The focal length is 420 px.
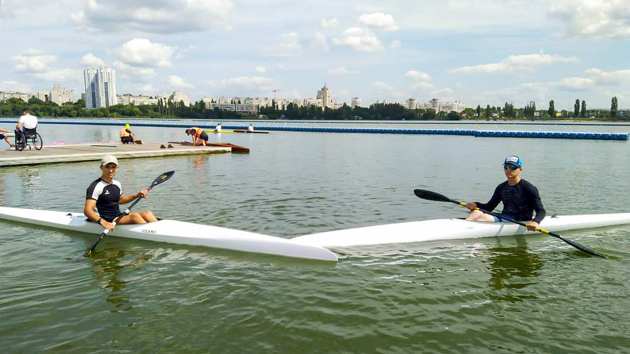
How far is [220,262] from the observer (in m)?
7.82

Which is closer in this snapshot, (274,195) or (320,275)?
(320,275)

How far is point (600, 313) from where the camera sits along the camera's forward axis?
5969mm

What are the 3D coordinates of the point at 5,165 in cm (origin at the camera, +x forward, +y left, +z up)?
(1925, 1428, 52)

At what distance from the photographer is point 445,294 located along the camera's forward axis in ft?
21.6

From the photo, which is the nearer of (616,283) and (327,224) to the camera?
(616,283)

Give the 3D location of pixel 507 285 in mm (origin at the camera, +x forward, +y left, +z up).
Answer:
(7031, -3252, -1835)

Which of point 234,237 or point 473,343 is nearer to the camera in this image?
point 473,343

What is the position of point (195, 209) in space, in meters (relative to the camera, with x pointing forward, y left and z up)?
(12.12, 3.49, -0.95)

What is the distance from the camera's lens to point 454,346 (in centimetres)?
513

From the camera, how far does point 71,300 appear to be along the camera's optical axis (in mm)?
6188

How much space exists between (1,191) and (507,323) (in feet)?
51.7

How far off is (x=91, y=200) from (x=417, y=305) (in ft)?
20.6

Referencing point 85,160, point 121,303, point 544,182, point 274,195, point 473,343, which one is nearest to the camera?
point 473,343

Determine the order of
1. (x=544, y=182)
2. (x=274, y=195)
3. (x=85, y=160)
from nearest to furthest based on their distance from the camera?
(x=274, y=195), (x=544, y=182), (x=85, y=160)

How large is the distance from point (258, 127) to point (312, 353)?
76.0 metres

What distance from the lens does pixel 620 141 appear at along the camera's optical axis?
170 ft

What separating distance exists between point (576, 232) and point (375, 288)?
647 centimetres

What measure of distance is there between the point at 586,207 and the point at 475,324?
32.6 ft

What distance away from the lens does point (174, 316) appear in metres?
5.75

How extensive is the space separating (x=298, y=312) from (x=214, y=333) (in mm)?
1215

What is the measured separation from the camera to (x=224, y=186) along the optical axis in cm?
1602

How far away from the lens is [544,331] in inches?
216
